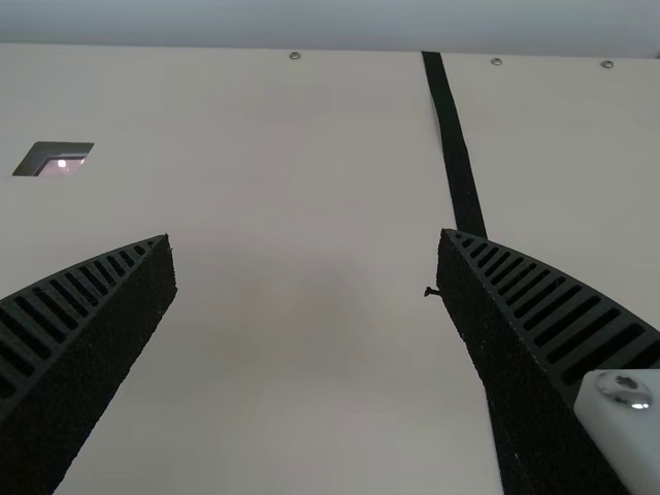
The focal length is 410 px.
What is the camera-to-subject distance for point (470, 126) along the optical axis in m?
0.430

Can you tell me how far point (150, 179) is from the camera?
385 mm

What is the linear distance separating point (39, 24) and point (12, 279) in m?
0.446

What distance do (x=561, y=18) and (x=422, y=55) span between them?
192 millimetres

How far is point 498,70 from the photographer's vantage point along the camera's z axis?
0.497m

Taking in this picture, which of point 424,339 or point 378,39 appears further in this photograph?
point 378,39

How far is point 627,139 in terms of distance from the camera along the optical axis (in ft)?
1.376

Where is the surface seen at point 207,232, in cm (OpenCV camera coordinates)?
(-10.5, -1.2, 34.6)

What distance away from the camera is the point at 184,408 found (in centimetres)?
26.0

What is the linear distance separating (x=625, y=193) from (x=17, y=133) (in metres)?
0.616

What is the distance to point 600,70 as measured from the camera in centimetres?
49.8

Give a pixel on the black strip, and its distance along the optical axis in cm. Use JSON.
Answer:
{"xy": [457, 156], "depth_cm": 40.1}

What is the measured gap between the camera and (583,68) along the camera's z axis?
1.644 ft

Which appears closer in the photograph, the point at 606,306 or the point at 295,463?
the point at 606,306

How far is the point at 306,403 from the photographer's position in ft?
0.857

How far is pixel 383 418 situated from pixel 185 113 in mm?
374

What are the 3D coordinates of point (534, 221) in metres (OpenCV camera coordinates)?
(0.178, -0.023, 0.352)

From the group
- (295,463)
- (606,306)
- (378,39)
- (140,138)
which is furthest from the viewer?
(378,39)
